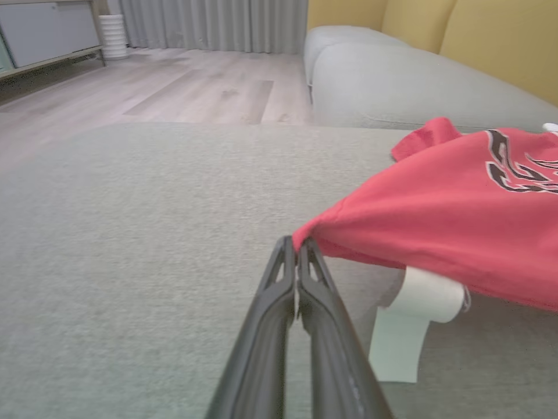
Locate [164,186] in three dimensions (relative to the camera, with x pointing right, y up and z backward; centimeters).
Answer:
(-10.0, 2.0, -25.5)

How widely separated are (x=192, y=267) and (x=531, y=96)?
911mm

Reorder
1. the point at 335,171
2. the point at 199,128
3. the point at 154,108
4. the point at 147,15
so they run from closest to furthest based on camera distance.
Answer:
the point at 335,171 → the point at 199,128 → the point at 154,108 → the point at 147,15

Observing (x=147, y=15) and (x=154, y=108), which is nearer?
(x=154, y=108)

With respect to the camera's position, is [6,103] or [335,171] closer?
[335,171]

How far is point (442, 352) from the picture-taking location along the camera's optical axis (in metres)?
0.135

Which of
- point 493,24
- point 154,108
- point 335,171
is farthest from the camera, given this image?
point 154,108

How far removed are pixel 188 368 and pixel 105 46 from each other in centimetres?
325.0

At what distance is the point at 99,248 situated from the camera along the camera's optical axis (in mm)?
196

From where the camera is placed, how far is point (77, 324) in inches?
5.99

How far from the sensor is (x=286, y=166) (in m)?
0.281

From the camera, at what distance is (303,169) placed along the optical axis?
275 mm

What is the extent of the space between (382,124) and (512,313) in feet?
1.530

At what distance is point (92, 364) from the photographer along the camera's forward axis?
136mm

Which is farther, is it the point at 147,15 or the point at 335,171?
the point at 147,15

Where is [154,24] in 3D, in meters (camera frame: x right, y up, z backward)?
(-1.363, 2.029, -3.204)

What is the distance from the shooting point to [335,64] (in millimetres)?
1012

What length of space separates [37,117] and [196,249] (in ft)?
5.821

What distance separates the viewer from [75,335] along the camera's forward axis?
147 millimetres

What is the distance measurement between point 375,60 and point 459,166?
873mm

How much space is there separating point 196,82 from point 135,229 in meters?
2.129

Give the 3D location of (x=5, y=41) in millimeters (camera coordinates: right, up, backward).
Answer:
(-1497, 920, -1572)

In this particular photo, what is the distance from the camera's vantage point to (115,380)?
0.131 m
